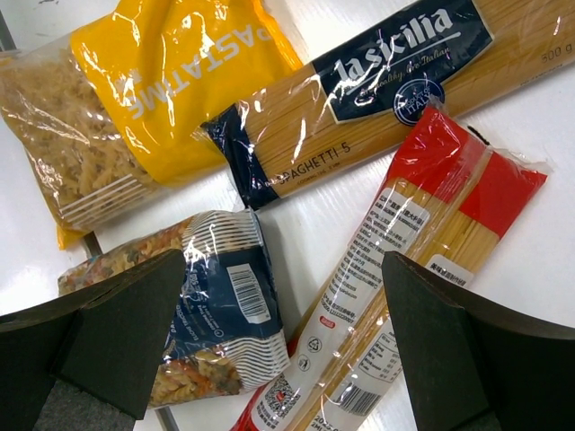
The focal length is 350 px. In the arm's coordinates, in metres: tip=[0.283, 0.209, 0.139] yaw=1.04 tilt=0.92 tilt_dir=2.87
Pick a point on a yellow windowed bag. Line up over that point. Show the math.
Yellow windowed bag: pixel (106, 105)
Going straight down, the gripper lands at: (340, 239)
Gap right in the image ≈ -0.165 m
Gap up in the image ≈ 0.099 m
Image right, in the arm's axes = (cos(yaw), sin(yaw)) = (cos(1.04), sin(1.04)) = (0.506, 0.862)
Image up, in the arm's axes = (-sin(yaw), cos(yaw)) = (-0.862, 0.506)
Move = gap right × image right + gap up × image up = -0.165 × (0.506, 0.862) + 0.099 × (-0.862, 0.506) = (-0.169, -0.092) m
New position = tip + move = (0.283, 0.209) + (-0.169, -0.092) = (0.114, 0.117) m
Length of the move = √((-0.169)² + (-0.092)²) = 0.192 m
Lined up before the move (within 0.02 m)? 0.192 ≥ 0.02, so no
